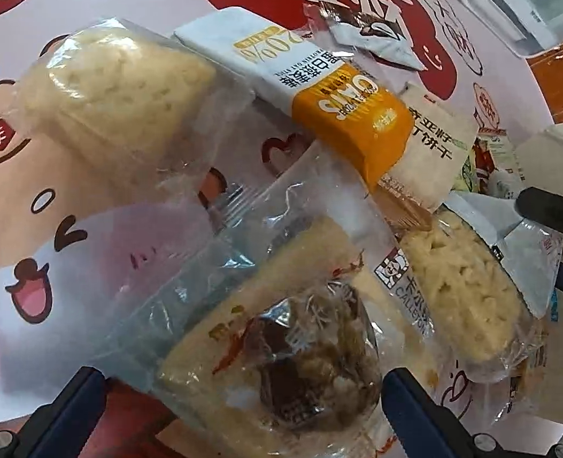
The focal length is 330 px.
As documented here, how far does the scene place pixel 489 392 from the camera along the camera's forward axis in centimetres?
16.0

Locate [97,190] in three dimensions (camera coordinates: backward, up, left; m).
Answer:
(-0.114, 0.017, 0.071)

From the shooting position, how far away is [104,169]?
0.110 metres

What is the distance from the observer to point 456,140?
7.14 inches

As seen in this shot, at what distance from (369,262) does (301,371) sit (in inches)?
2.21

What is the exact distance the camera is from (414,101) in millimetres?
191

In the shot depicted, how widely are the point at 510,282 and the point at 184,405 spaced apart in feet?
0.582

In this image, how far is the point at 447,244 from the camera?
15.4 centimetres

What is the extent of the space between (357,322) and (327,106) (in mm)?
78

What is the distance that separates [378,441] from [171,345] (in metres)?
0.093

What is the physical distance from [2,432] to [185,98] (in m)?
0.121

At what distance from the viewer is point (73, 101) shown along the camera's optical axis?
0.299 ft

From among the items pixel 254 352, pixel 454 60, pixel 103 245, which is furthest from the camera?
pixel 454 60

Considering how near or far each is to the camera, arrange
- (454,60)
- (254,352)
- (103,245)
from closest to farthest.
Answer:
(254,352), (103,245), (454,60)

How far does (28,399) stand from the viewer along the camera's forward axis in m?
0.084

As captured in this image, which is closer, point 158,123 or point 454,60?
point 158,123

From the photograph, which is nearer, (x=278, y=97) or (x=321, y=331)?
(x=321, y=331)

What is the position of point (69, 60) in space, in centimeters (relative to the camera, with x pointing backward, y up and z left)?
(-9.2, 6.7, 7.4)

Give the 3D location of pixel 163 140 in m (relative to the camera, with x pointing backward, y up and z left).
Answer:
(-0.104, 0.031, 0.039)

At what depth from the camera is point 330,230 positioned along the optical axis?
0.123m

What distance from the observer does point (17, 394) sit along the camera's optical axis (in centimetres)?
8.2

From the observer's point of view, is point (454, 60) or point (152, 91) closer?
point (152, 91)
